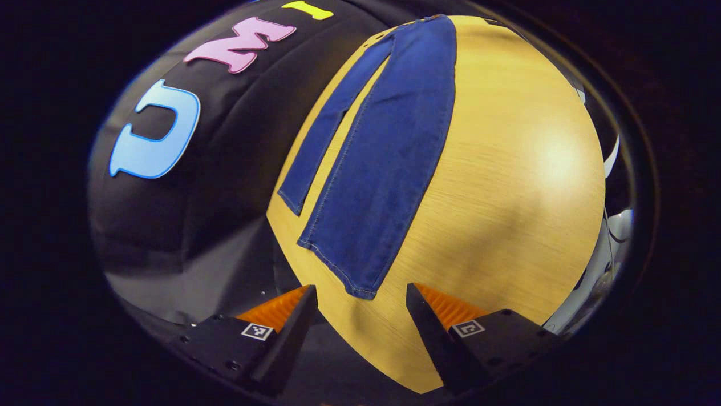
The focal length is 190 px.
Less than 30 in between the lens and the point at (x=292, y=276)? Yes or no?
Yes
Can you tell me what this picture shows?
A fisheye view over a gripper's two jaws shows blue jeans laid out on a light wooden table, with colourful letters on a dark surface to the left.
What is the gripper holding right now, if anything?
Nothing, it's empty.
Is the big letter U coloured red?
No, the letter U is light blue.
